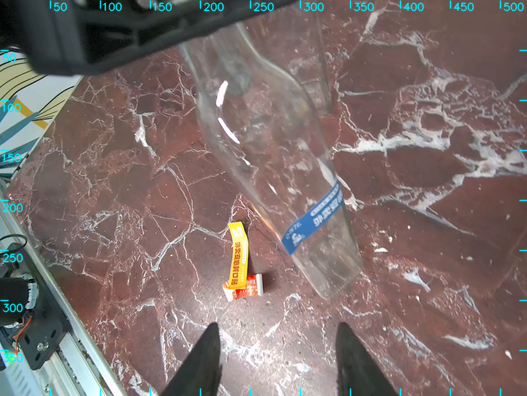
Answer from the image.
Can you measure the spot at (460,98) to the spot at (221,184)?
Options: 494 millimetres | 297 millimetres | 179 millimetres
297 millimetres
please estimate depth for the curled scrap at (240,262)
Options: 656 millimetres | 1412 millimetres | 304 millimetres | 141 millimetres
304 millimetres
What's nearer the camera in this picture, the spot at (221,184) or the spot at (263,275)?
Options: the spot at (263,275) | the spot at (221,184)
the spot at (263,275)
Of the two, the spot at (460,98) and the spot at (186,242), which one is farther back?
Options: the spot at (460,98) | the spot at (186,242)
the spot at (186,242)
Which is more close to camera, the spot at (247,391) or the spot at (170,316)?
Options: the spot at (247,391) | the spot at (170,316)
the spot at (247,391)
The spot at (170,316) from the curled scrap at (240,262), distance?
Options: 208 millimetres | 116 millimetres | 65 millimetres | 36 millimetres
116 millimetres
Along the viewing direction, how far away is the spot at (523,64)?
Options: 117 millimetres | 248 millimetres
248 millimetres
